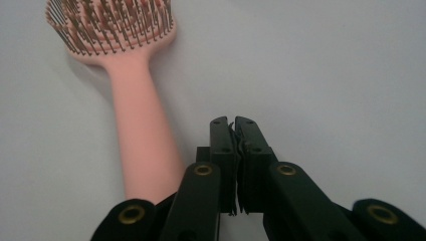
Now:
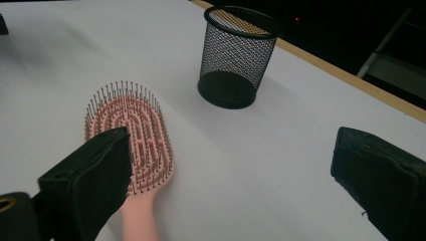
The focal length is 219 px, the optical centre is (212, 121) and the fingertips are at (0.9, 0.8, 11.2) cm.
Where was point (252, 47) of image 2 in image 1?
out of view
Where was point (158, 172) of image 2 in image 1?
[154, 28]
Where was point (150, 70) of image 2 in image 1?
out of view
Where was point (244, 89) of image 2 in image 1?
out of view
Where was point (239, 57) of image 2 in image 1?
out of view
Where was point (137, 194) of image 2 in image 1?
[126, 50]
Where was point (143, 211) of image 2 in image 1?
[136, 68]
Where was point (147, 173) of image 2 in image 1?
[139, 29]
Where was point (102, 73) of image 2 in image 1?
out of view
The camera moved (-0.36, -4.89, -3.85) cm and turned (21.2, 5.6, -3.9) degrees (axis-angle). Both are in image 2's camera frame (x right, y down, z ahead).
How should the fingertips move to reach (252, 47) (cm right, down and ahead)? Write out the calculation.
Same point in image 1: out of view, so can't triangulate
Depth ≈ 22.6 cm
Right of the camera = (x − centre x) × depth ÷ focal length = (252 − 212) × 22.6 ÷ 219 = 4.1 cm
Down from the camera = (y − centre y) × depth ÷ focal length = (47 − 121) × 22.6 ÷ 219 = -7.6 cm
Offset = (right, down, depth) − fingertips = (4.1, -7.6, 22.6) − (0.9, 0.8, 11.2) = (3.2, -8.4, 11.4) cm
If I closed now, would that point be between the fingertips? no
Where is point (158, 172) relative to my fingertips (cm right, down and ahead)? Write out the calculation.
Same point in image 1: (154, 28)
Lens distortion: small
Without the rotation = (154, 28) rotated by (-21.2, -5.6, 3.9) degrees = (140, 109)
Shift in y = 109 − 172 = -63 px
Pixels from centre = 109 − 121 = -12 px
Depth = (focal length × move down − pixels from centre × move ahead) ÷ shift = (219 × (-4.89) − (-12) × (-3.85)) ÷ (-63) = (-1070.91 − 46.2) ÷ (-63) = -1117.11 ÷ (-63) = 17.7 cm
Right of the camera = (x − centre x) × depth ÷ focal length = (158 − 212) × 17.7 ÷ 219 = -4.4 cm
Down from the camera = (y − centre y) × depth ÷ focal length = (172 − 121) × 17.7 ÷ 219 = 4.1 cm
Offset = (right, down, depth) − fingertips = (-4.4, 4.1, 17.7) − (0.9, 0.8, 11.2) = (-5.3, 3.3, 6.5) cm
If I closed now, would that point be between the fingertips? no
